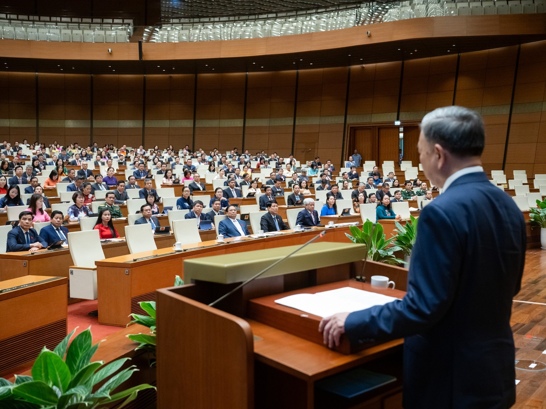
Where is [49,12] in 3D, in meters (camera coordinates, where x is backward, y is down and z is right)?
(-17.90, -7.40, -8.61)

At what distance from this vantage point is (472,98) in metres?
13.8

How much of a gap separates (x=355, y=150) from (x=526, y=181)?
5.81 metres

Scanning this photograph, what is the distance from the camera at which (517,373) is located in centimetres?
292

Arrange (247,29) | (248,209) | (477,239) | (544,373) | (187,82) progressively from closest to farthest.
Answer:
1. (477,239)
2. (544,373)
3. (248,209)
4. (247,29)
5. (187,82)

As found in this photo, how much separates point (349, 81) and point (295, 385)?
1571 cm

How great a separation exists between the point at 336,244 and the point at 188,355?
63 cm

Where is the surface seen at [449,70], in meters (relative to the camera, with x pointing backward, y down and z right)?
(-14.14, -4.06, 5.34)

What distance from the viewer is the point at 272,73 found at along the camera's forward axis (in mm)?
17094

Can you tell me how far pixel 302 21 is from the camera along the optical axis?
13642mm

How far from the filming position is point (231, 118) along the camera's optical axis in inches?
696

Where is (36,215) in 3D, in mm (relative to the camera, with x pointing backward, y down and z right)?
(-5786, 132, -2955)

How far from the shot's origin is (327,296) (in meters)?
1.32

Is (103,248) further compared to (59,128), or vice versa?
(59,128)

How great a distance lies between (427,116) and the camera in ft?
3.74

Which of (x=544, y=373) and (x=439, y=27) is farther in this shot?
(x=439, y=27)

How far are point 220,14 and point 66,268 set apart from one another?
45.9ft

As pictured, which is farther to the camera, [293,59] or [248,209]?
[293,59]

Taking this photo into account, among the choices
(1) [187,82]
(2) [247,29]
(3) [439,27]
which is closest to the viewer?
(3) [439,27]

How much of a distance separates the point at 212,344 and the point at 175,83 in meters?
18.0

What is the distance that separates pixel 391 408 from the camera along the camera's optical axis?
130 centimetres

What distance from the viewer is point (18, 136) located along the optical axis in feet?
58.4

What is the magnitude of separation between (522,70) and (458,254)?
14070 millimetres
